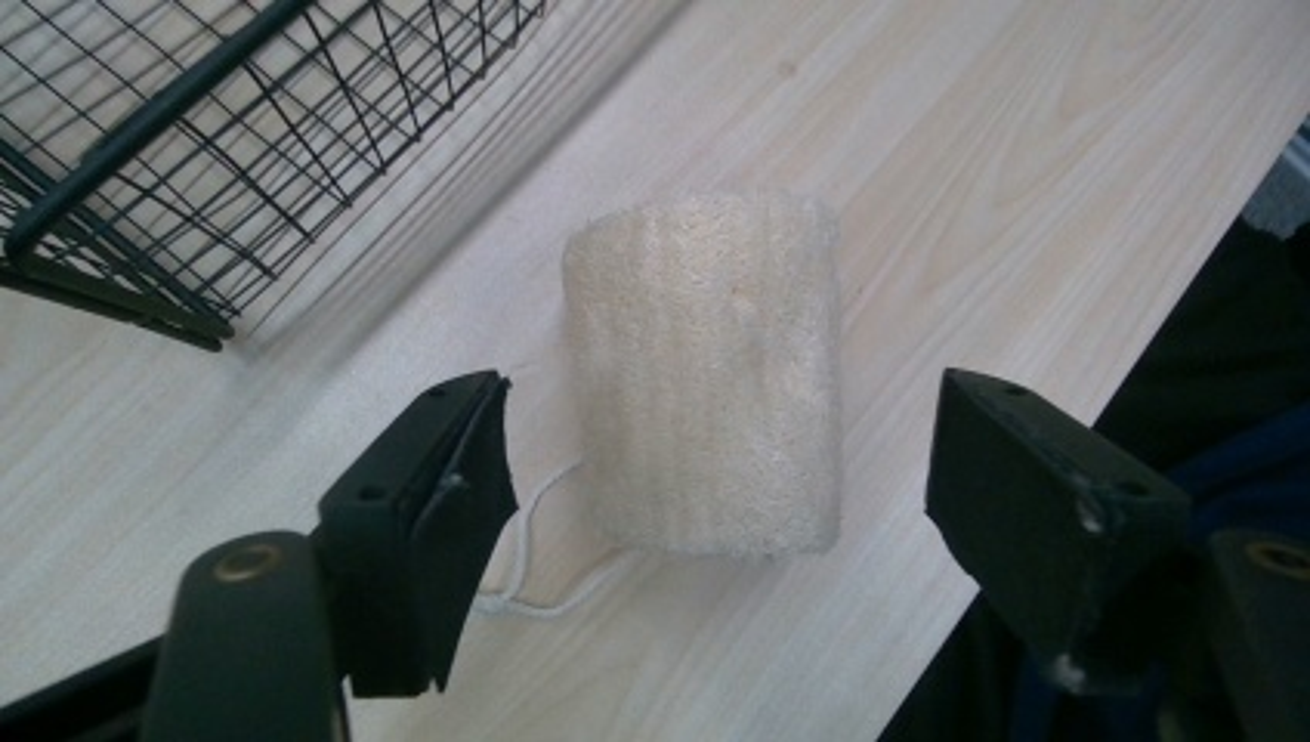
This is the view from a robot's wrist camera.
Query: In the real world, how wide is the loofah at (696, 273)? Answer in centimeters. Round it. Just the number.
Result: 6
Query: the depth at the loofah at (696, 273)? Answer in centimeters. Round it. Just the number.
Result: 13
